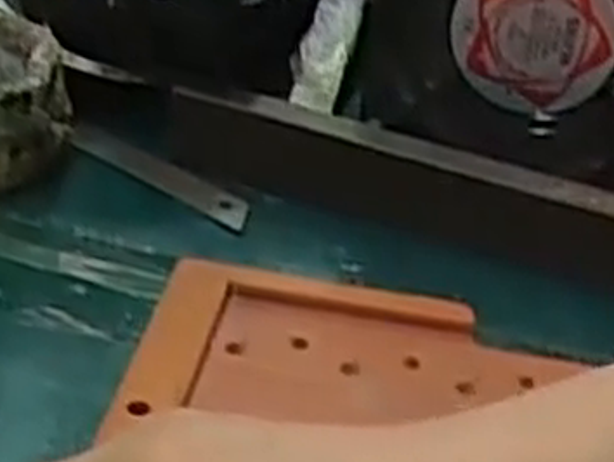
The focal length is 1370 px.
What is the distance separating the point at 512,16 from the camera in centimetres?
48.6

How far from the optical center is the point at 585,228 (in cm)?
45.3

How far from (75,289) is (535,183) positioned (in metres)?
0.16

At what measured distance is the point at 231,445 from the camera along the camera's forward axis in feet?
0.86

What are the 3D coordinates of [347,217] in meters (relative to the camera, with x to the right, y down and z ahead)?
(0.014, -0.005, 0.481)

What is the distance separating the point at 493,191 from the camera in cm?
46.0

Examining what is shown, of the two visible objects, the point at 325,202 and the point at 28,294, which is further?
the point at 325,202

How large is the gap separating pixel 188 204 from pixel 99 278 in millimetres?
55

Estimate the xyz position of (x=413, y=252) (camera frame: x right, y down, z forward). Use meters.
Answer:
(0.037, 0.007, 0.469)

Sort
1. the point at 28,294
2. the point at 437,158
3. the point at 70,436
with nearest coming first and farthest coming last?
the point at 70,436 < the point at 28,294 < the point at 437,158

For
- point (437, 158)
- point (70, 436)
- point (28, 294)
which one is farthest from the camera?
point (437, 158)

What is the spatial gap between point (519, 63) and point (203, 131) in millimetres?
116

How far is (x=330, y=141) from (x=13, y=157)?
10.9 cm

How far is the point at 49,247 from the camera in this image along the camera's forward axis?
45.2 cm

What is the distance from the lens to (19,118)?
464 millimetres

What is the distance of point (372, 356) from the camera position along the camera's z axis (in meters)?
0.40

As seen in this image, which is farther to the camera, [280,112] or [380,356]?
[280,112]

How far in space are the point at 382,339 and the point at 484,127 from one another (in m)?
0.14

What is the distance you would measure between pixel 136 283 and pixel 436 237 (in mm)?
105

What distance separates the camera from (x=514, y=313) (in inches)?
17.90

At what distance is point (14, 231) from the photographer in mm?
458

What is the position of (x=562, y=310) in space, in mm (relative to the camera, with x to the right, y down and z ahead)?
(86, 26, 456)

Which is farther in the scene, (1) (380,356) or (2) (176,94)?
(2) (176,94)
